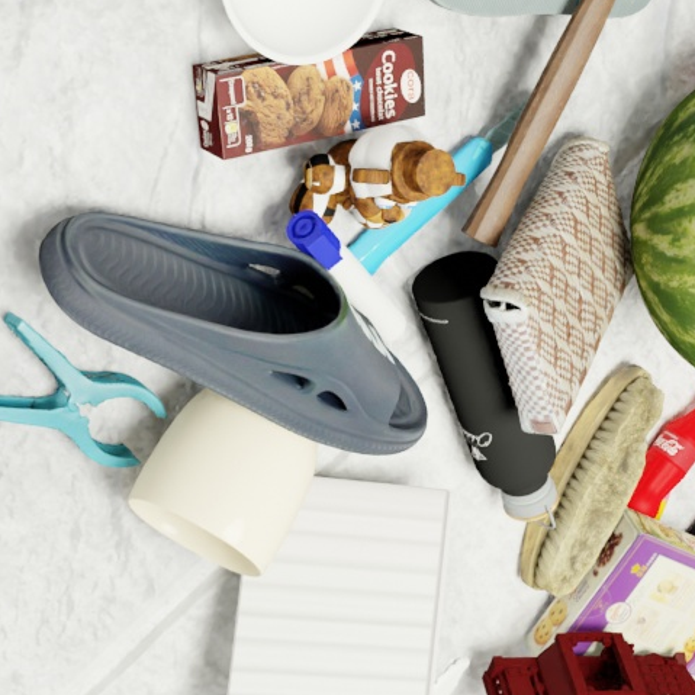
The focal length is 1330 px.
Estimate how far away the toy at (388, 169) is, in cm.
80.7
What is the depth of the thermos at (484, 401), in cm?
94.7
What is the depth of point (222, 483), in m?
0.781
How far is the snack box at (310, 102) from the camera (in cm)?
80.4
